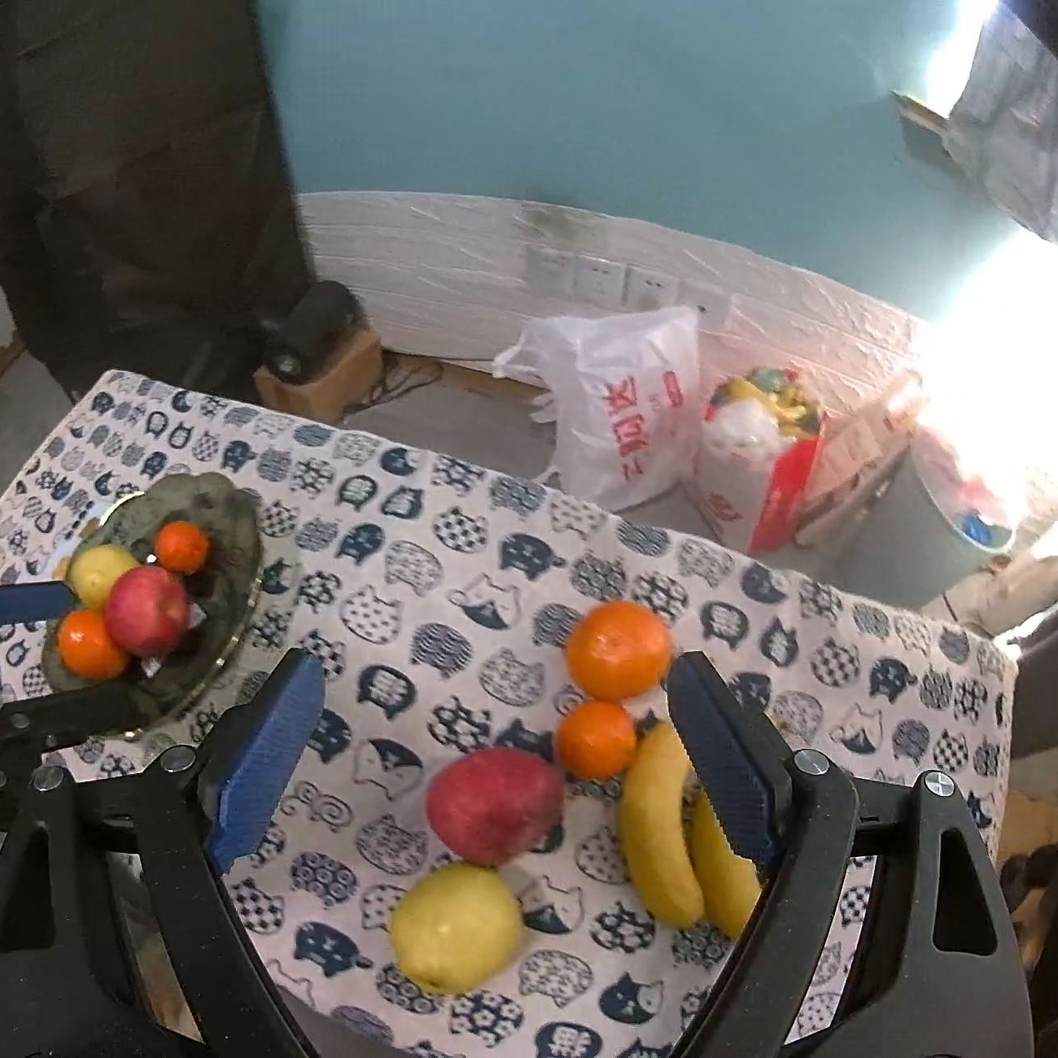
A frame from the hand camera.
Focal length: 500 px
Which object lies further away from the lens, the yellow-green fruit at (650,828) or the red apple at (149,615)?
the red apple
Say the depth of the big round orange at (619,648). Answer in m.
approximately 0.283 m
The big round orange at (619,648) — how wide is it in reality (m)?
approximately 0.064 m
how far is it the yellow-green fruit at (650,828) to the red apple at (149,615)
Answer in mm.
approximately 360 mm
